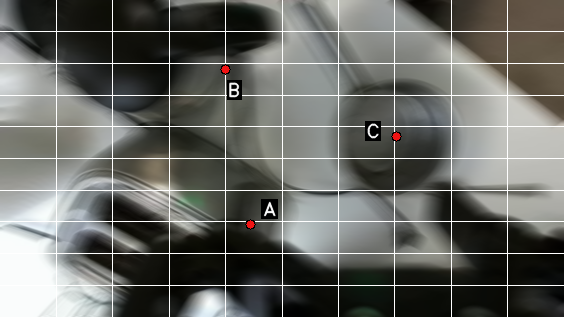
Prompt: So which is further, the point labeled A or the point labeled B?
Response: point labeled B

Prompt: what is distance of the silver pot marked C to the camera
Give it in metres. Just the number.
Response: 0.500

